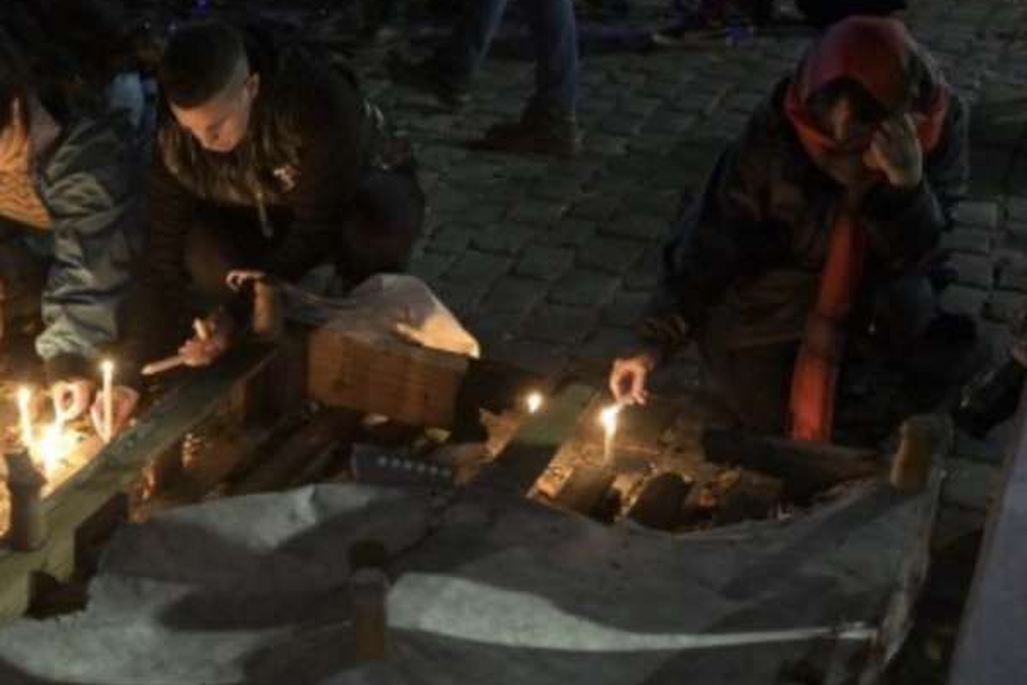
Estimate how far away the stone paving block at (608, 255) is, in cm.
672.3
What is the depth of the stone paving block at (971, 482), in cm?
485.5
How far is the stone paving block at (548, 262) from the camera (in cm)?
663.7
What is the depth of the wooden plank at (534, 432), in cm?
406.8
